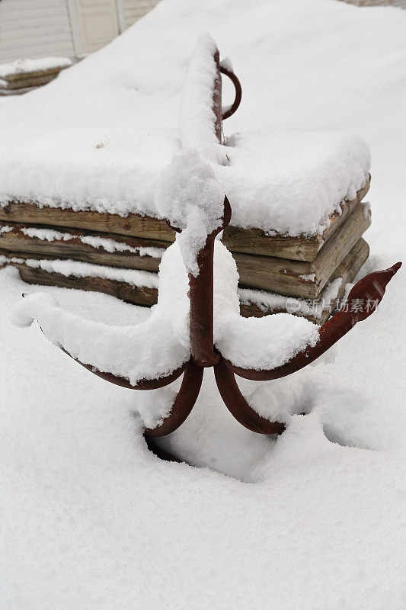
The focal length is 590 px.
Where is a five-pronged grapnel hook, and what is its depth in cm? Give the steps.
Location: (206, 341)
Edges: (151, 444), (237, 78)
Size in pixels = √((237 - 151)² + (444 - 78)²) = 376 px
True size ≈ 82.2 cm
Distance from the camera = focal length · true size / size in pixels = 590 · 82.2 / 376 = 129.0 cm
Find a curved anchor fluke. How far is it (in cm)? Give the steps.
Location: (332, 326)
Edges: (254, 380), (401, 265)
Size in pixels = √((401 - 254)² + (380 - 265)²) = 187 px
True size ≈ 39.3 cm
Distance from the camera = focal length · true size / size in pixels = 590 · 39.3 / 187 = 124.0 cm
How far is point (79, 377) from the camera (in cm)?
174.8
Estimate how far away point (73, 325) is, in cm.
135.3
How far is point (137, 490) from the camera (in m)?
1.35
